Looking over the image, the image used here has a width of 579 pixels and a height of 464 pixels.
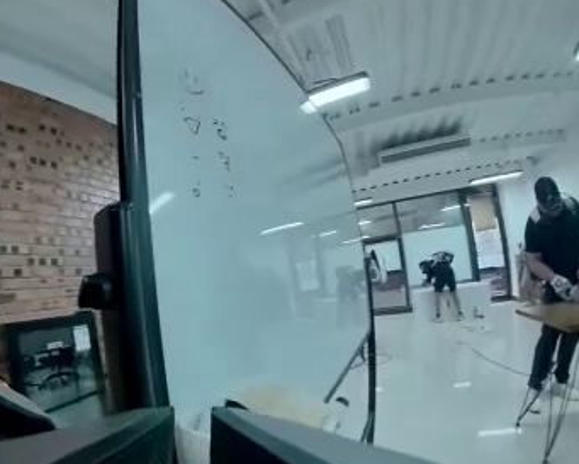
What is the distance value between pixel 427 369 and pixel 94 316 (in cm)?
274.8

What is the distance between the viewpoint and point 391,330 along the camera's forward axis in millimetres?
3559

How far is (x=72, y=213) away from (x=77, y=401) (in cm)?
90.0

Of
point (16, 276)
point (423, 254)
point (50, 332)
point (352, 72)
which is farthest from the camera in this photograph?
point (423, 254)

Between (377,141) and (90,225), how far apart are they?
3219 mm

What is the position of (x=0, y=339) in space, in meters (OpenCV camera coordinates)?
(-0.801, 0.274, 0.378)

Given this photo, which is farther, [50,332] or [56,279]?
[56,279]

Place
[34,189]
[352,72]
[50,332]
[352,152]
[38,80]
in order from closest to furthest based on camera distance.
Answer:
[50,332] → [34,189] → [38,80] → [352,72] → [352,152]

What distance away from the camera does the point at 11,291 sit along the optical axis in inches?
23.34

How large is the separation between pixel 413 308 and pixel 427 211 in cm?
162.0

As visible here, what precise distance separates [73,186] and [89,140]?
0.329 m

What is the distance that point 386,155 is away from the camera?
3.276 meters

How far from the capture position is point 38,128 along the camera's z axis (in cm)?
85.6

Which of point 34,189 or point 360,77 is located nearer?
point 34,189

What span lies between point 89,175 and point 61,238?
412 millimetres

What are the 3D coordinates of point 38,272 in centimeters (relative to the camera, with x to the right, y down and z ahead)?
(-103.5, 12.6, 72.8)

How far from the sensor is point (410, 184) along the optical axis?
4585mm

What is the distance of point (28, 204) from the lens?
0.749m

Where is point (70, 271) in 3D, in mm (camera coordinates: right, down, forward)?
(-992, 143, 884)

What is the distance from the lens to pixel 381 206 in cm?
492.1

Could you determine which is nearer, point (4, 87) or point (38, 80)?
point (4, 87)

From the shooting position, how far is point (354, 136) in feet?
10.181

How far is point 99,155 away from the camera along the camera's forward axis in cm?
120.4
